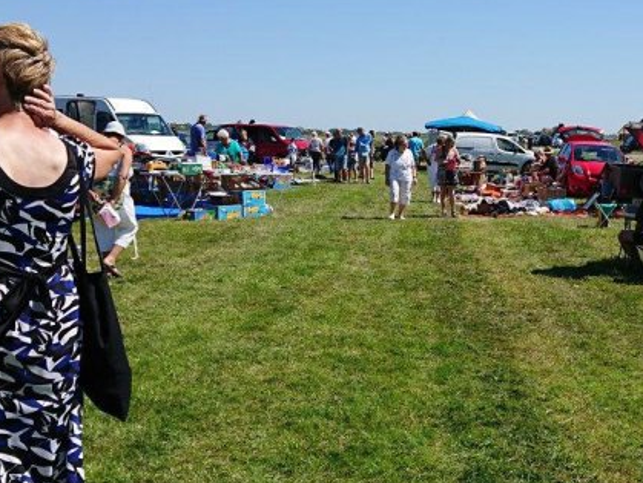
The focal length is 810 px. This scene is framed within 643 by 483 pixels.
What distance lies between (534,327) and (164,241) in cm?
707

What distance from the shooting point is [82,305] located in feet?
9.28

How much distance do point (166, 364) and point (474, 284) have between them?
4.24 metres

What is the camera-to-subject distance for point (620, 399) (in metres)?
5.19

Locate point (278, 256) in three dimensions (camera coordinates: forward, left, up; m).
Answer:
(11.28, 0.56, -0.22)

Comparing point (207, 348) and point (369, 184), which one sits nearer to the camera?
point (207, 348)

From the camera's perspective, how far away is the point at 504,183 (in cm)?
2460

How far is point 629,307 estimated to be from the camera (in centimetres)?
786

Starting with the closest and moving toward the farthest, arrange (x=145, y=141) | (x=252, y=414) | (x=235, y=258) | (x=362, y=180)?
(x=252, y=414) → (x=235, y=258) → (x=145, y=141) → (x=362, y=180)

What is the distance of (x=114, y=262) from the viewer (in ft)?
31.3

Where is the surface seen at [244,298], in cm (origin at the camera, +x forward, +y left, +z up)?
(858, 77, -60)

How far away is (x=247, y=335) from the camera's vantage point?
278 inches

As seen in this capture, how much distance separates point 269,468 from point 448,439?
105 cm

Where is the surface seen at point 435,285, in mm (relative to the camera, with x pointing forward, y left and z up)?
(9176, -1303, -512)

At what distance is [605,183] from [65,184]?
1573cm

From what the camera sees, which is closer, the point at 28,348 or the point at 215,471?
the point at 28,348

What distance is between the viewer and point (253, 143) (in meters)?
33.5

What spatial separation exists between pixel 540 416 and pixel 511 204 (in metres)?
13.2

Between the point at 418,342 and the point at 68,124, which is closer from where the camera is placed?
the point at 68,124

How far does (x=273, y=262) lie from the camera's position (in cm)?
1077

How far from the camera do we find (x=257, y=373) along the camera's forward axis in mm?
5957

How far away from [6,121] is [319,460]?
2489 millimetres

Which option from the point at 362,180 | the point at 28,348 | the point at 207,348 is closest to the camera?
the point at 28,348
